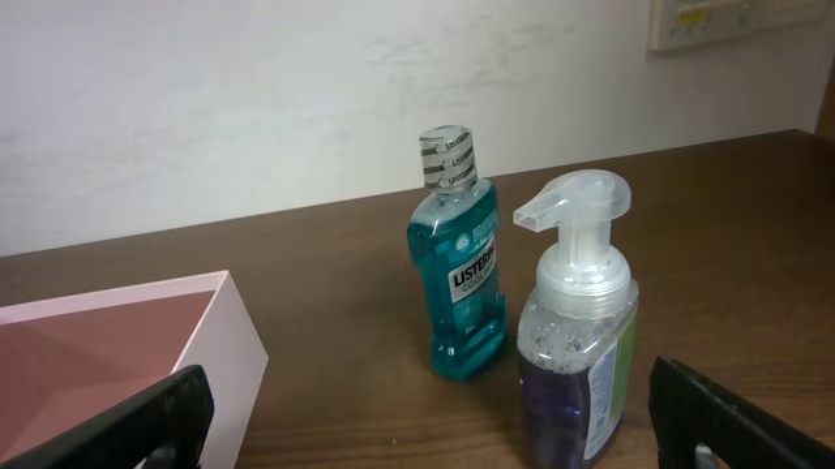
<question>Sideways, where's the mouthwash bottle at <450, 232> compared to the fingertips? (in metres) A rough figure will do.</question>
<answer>I'd say 0.02 m to the right.</answer>
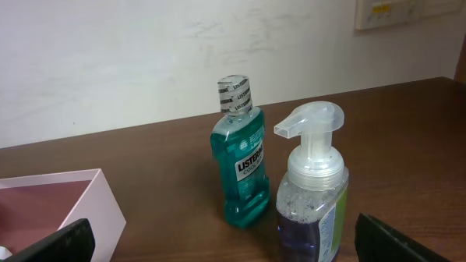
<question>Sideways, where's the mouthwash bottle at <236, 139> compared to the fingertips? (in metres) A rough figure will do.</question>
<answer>I'd say 0.02 m to the right.</answer>
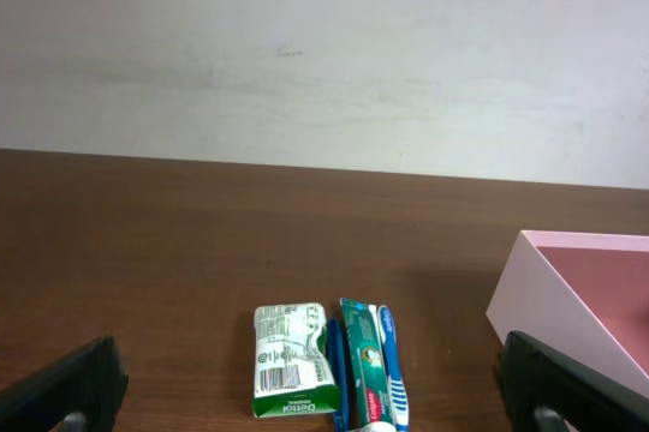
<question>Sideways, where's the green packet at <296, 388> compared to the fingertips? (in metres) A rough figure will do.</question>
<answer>I'd say 0.01 m to the left.</answer>
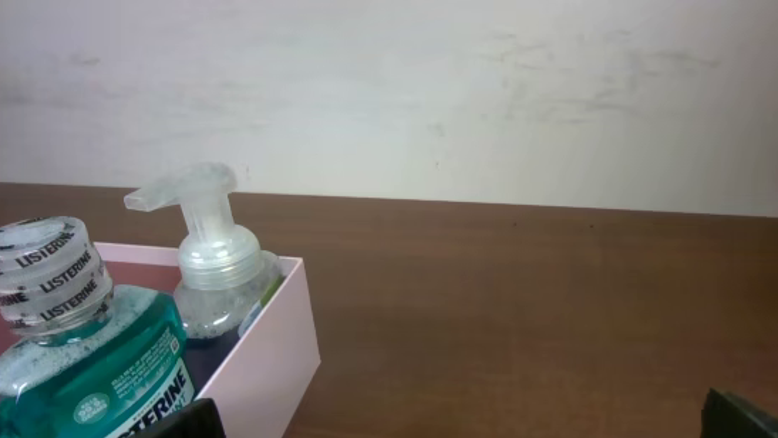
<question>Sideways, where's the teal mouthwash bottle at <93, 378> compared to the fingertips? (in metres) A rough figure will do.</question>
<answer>I'd say 0.13 m to the left.</answer>
